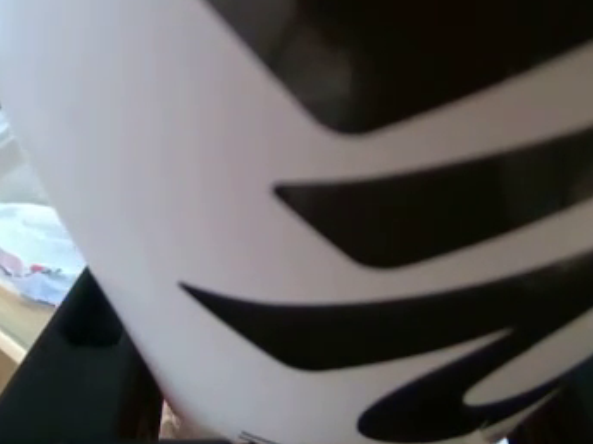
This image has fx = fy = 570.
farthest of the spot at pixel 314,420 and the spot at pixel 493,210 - The spot at pixel 314,420
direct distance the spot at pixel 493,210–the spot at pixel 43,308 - 42.8 cm
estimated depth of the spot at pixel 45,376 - 7.6 cm
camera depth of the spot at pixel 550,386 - 7.2 cm
